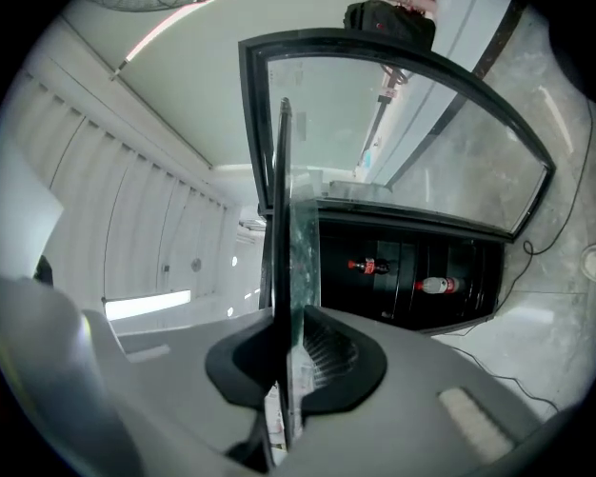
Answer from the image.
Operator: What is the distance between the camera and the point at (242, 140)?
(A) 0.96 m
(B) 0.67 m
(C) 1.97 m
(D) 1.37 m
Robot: (D) 1.37 m
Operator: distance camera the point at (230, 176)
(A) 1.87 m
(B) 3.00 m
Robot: (A) 1.87 m
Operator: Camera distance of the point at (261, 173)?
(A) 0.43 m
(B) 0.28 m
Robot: (B) 0.28 m
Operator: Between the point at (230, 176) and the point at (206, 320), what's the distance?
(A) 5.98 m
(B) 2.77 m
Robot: (B) 2.77 m
